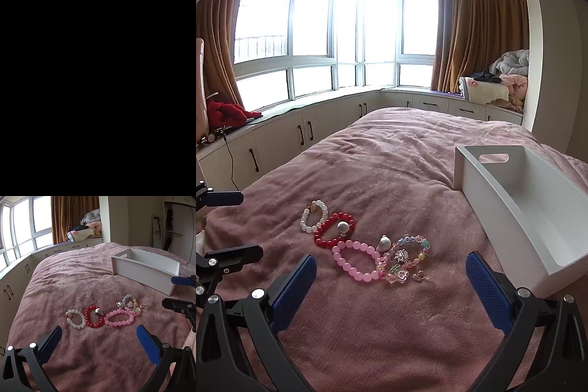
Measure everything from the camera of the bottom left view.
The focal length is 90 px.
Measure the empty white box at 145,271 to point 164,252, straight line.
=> Point 164,252 lies at a distance from the empty white box at 145,271 of about 113.7 cm.
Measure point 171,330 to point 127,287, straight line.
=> Point 127,287 lies at a distance from point 171,330 of about 22.9 cm.
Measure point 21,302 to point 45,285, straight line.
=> Point 45,285 lies at a distance from point 21,302 of about 15.7 cm.
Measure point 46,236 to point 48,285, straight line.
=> Point 48,285 lies at a distance from point 46,236 of about 217.3 cm.
